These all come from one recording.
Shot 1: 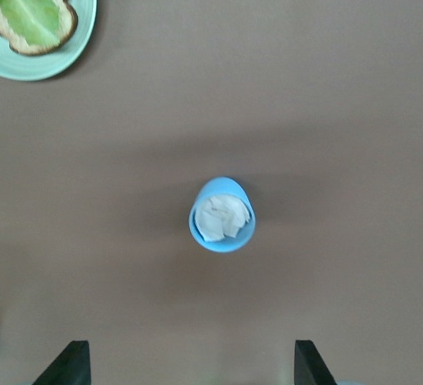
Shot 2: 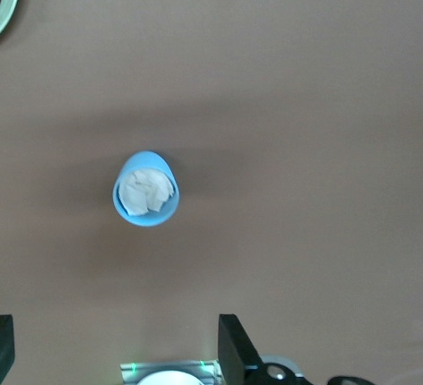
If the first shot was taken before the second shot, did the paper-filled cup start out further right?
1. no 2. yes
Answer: 2.
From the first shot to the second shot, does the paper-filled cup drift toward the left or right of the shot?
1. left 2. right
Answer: 1.
